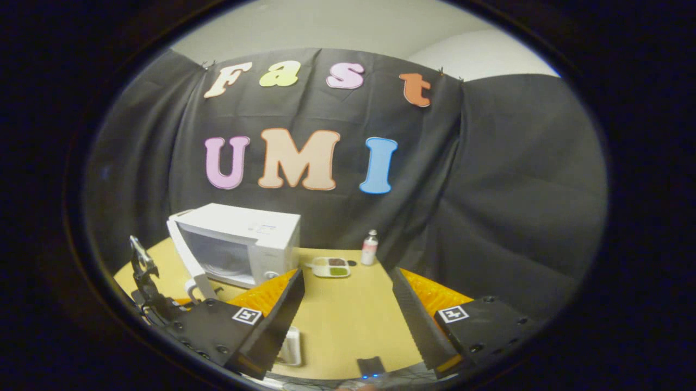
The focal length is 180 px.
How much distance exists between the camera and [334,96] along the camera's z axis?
0.71 m

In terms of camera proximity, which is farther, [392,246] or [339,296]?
[392,246]

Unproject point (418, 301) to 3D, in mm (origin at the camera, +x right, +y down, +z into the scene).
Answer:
(44, 73, 83)

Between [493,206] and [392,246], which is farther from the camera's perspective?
[392,246]

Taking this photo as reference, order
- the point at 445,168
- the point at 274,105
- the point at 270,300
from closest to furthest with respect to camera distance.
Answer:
the point at 270,300 → the point at 274,105 → the point at 445,168

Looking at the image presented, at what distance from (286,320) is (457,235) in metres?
0.88

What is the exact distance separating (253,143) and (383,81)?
0.76 meters

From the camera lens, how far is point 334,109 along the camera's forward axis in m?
0.72

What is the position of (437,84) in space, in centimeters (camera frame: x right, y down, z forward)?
(52.9, -76.2, 68.8)

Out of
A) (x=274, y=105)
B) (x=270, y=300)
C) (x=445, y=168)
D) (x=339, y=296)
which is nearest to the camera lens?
(x=270, y=300)

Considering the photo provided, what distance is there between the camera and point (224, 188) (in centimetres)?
72.3

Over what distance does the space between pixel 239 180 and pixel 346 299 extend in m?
0.77

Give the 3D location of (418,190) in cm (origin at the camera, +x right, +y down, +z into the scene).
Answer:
(37.7, -4.8, 85.8)

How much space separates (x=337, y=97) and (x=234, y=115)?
549mm

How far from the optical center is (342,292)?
0.54 metres

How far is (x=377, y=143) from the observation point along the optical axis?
0.77 metres

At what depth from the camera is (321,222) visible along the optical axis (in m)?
0.83

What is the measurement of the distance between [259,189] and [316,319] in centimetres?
67.7

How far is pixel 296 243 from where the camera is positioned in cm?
61.8

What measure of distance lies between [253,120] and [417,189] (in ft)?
3.06

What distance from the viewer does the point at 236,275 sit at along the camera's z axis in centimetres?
45.2

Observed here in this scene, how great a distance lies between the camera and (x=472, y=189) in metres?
0.65
